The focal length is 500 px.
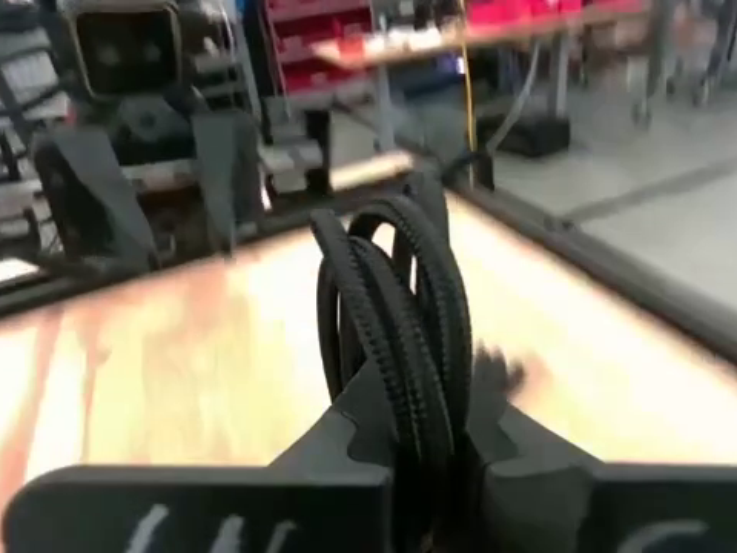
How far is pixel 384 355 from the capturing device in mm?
77

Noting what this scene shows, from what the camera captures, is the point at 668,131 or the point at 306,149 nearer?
the point at 306,149

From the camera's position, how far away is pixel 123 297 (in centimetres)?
58.2

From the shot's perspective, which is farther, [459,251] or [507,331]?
[459,251]

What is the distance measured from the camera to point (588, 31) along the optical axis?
3.61 meters

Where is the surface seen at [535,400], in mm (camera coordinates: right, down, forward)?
(126, 94, 382)

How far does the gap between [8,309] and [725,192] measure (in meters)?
2.76

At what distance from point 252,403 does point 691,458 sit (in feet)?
1.04

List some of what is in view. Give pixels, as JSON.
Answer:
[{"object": "black cable", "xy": [392, 354]}]

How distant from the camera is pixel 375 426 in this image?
6.8 cm

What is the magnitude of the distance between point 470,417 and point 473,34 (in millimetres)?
2570

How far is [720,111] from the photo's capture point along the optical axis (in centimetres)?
323.4

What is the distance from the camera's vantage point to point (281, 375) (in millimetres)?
436

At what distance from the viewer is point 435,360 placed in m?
0.08

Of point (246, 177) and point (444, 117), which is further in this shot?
point (444, 117)

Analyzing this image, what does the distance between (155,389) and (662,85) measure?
416.3cm

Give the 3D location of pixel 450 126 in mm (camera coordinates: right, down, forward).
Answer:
(501, -922, 3081)

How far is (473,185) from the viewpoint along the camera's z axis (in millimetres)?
703
